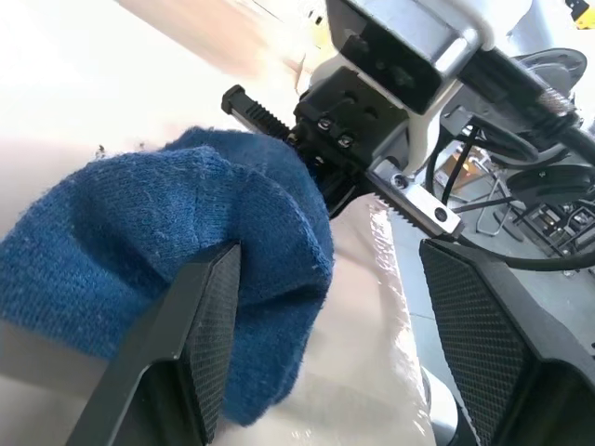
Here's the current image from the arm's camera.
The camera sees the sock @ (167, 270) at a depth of 3.7 in.
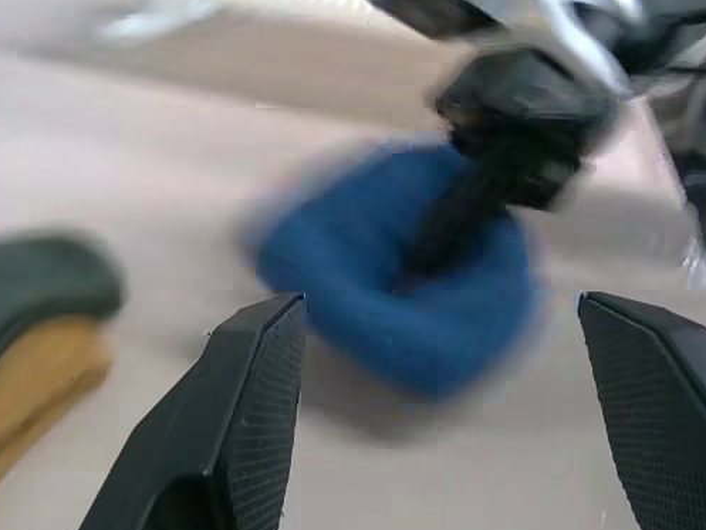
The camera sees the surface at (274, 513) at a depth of 3.1 in.
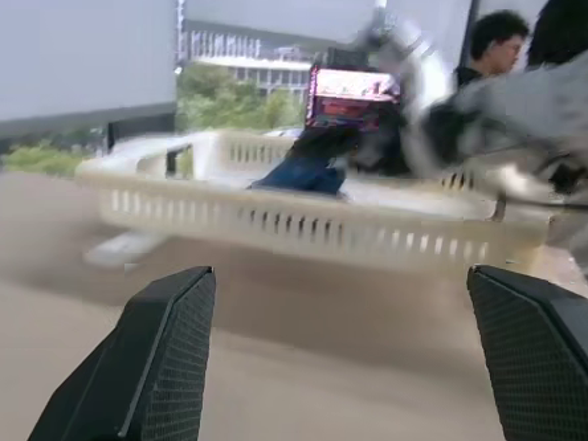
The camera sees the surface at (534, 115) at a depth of 13.3 in.
